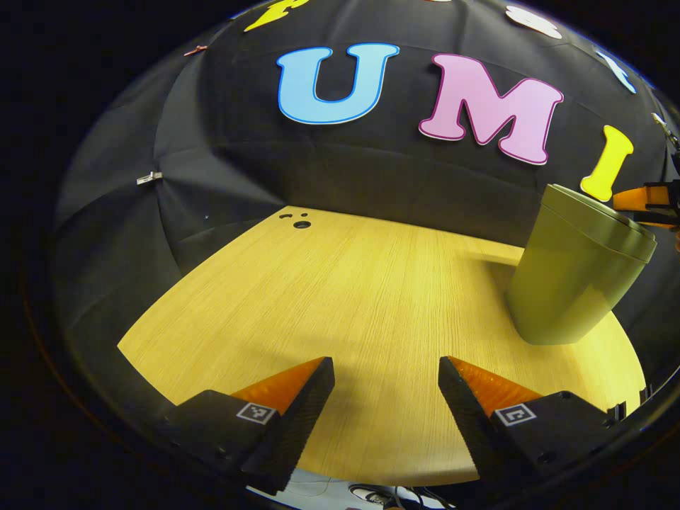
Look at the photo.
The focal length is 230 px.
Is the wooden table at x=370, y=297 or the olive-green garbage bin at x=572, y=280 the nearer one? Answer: olive-green garbage bin
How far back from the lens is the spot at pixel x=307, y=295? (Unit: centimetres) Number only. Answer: 42.2
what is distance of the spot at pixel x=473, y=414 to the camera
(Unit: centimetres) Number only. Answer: 6.6
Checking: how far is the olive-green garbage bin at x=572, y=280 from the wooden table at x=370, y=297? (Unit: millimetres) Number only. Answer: 354
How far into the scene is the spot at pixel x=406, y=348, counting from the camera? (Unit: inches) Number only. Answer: 12.1
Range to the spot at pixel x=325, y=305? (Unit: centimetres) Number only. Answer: 39.7
